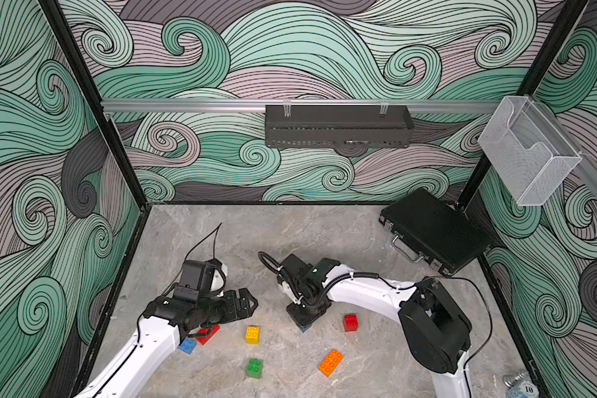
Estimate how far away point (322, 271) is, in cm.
68.9
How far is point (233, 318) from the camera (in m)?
0.72
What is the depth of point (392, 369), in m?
0.86
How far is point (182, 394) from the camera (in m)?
0.82
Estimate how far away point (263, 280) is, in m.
1.03
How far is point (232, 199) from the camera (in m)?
1.26
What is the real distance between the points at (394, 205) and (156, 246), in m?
0.81
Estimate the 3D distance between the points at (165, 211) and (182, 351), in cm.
53.8
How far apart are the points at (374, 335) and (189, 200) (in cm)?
81.2
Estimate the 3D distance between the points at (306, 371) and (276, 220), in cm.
52.9
